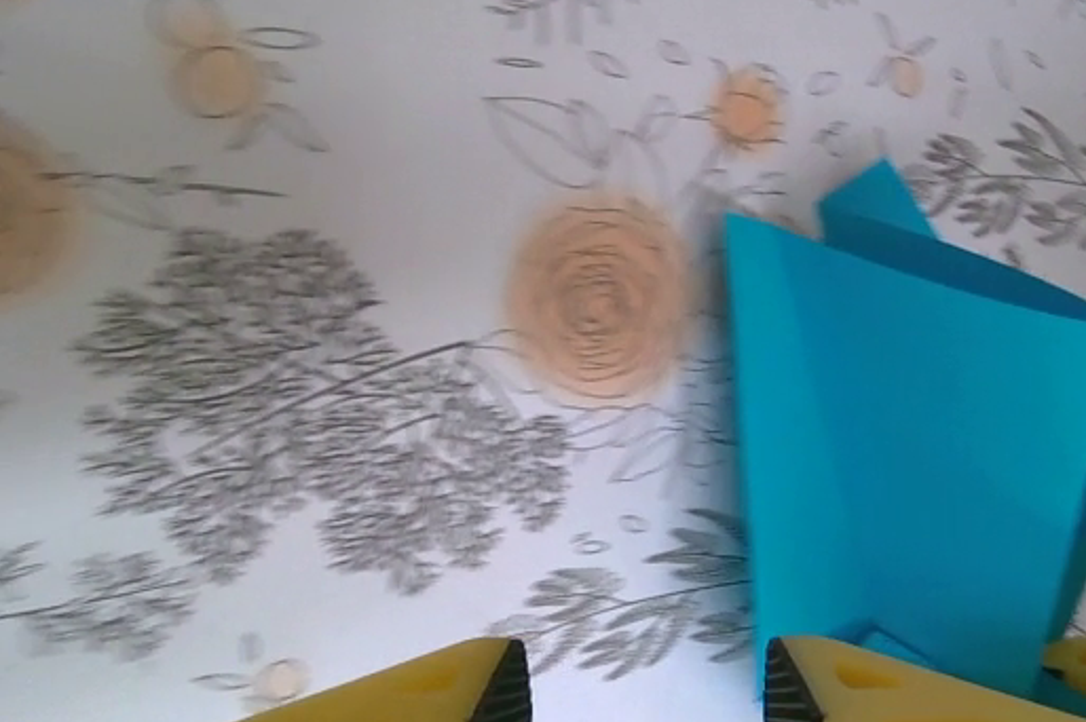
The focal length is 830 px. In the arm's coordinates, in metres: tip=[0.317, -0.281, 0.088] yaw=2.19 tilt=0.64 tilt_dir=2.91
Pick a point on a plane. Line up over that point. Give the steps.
Plane: pixel (911, 433)
Where the gripper would land: (461, 538)
Error right in the picture: about 0.088 m
Error up in the picture: about 0.016 m
Picture right, in the arm's axes = (cos(yaw), sin(yaw)) = (cos(2.19), sin(2.19)) = (-0.580, 0.814)
Picture up, in the arm's axes = (-sin(yaw), cos(yaw)) = (-0.814, -0.580)
Move = error right * picture right + error up * picture up = 0.088 * (-0.580, 0.814) + 0.016 * (-0.814, -0.580) = (-0.064, 0.062) m
Goal = tip + move = (0.317, -0.281) + (-0.064, 0.062) = (0.253, -0.219) m
Length of the move = sqrt((-0.064)^2 + 0.062^2) = 0.089 m
Lined up already (within 0.02 m)? 0.089 >= 0.02, so no
